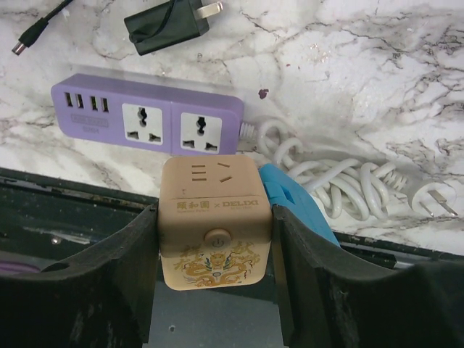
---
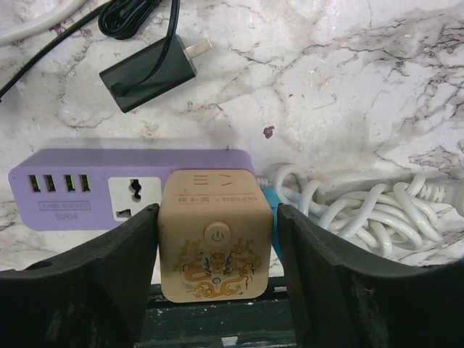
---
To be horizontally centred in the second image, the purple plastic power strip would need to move right.
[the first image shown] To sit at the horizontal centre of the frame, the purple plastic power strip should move right.
